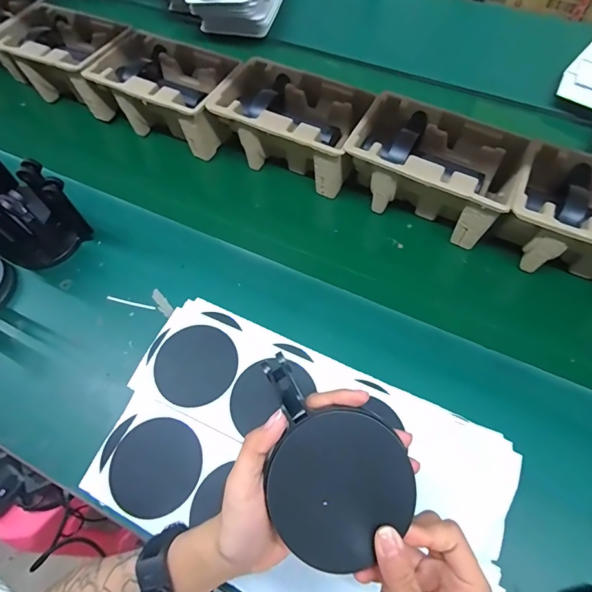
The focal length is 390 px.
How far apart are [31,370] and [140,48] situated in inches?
21.68

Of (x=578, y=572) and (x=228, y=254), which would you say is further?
(x=228, y=254)

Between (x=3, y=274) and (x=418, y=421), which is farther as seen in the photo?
(x=3, y=274)

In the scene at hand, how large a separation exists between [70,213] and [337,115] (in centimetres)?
40.5

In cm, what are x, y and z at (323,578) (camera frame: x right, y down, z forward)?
(2.6, 26.4, 38.2)

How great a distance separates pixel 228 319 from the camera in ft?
1.66

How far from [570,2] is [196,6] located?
4.314ft

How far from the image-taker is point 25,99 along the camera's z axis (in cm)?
76.5

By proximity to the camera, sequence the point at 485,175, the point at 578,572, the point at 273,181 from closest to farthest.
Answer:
1. the point at 578,572
2. the point at 485,175
3. the point at 273,181

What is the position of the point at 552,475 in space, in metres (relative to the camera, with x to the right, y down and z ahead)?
(0.274, 0.191, 0.425)

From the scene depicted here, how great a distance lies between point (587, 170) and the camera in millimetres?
501

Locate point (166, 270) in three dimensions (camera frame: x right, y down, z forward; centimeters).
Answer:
(-18.4, -3.8, 56.3)

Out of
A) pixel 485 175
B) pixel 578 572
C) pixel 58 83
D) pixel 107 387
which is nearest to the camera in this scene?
pixel 578 572

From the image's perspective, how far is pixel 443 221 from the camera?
582 millimetres

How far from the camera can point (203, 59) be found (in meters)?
0.63

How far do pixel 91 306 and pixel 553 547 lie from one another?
59.6 cm

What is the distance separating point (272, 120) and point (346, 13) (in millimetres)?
613

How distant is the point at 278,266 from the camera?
55.2cm

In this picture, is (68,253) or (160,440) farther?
(68,253)

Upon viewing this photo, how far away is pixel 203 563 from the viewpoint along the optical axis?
0.28 m

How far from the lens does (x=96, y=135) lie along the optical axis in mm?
747

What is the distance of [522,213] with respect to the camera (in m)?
0.46

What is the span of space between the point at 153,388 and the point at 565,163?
0.58 m
